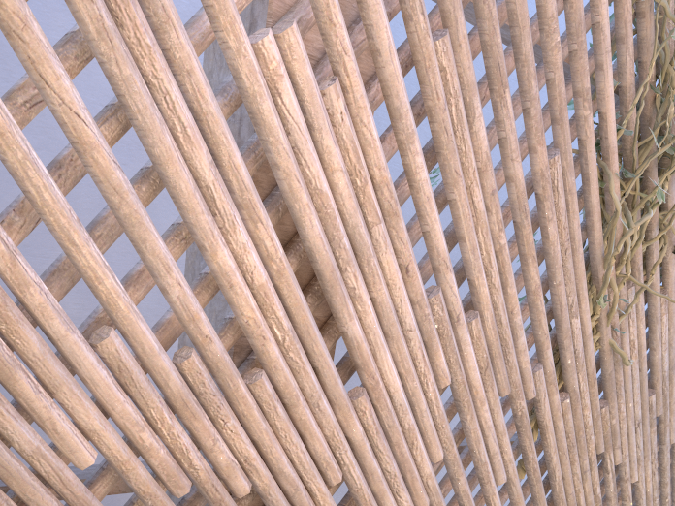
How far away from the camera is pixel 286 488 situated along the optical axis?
1.28m

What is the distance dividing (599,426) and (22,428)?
165cm

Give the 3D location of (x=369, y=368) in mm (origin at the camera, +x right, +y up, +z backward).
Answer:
(57, -178, -1395)

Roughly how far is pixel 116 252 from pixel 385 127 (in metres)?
1.22

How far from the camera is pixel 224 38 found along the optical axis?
3.69 feet

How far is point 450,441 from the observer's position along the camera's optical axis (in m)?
1.62

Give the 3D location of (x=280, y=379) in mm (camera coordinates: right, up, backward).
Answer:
(-82, -173, -1238)

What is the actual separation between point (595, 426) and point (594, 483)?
192 mm

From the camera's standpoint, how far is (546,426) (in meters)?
1.94

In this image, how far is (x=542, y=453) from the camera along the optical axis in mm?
4599

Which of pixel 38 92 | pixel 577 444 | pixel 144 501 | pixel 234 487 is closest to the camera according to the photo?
pixel 38 92

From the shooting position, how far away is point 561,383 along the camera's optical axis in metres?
2.00

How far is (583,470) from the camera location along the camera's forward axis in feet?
7.07

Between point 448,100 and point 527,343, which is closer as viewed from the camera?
point 448,100

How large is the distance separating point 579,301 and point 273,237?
38.8 inches

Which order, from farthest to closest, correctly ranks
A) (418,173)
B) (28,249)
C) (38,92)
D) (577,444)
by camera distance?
(28,249), (577,444), (418,173), (38,92)

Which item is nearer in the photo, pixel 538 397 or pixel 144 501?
pixel 144 501

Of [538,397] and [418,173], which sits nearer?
[418,173]

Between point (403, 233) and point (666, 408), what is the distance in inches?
58.3

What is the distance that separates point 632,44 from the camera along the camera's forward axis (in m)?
1.88

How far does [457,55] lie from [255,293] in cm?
52

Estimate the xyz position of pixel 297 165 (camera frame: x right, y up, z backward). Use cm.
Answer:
(-6, 11, -123)

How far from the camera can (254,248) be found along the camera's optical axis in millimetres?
1180
